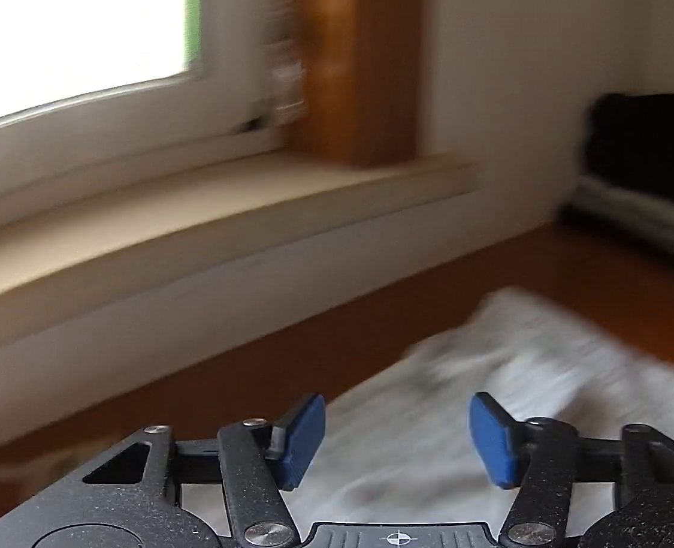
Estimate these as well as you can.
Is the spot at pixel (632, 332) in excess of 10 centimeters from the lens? yes
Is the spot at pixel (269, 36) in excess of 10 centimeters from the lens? yes
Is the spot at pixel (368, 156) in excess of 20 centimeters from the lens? yes
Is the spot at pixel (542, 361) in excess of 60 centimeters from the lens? no
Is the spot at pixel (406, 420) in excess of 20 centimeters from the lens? yes
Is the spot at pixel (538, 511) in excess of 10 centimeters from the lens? no
